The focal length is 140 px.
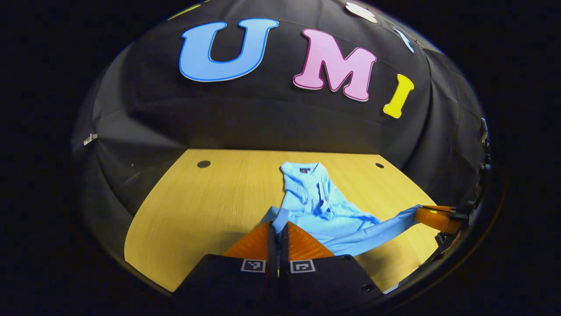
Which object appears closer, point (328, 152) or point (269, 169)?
point (269, 169)

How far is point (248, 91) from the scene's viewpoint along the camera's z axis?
411 millimetres

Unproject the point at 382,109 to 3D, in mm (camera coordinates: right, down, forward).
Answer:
(489, -278, 495)

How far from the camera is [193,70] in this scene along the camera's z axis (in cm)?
30.6

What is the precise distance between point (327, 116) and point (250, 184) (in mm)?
409

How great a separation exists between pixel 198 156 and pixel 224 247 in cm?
44.9

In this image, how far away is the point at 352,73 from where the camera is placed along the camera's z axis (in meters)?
0.39

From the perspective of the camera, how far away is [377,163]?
24.23 inches

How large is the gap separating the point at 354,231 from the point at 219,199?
36.2 cm

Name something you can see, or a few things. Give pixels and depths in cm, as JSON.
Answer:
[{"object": "wooden table", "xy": [206, 206], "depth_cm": 31.4}, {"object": "light blue shirt", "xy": [322, 206], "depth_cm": 30.1}]

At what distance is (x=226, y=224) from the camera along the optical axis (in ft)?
0.91

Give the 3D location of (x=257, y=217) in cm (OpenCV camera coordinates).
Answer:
(-5.5, 15.5, 31.0)

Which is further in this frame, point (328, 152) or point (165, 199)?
point (328, 152)

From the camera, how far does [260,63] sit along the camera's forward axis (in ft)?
1.14

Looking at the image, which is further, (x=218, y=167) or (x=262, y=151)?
(x=262, y=151)

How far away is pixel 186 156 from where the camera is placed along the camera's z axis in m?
0.52

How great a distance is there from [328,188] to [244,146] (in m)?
0.38

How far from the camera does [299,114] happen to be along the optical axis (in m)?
0.50
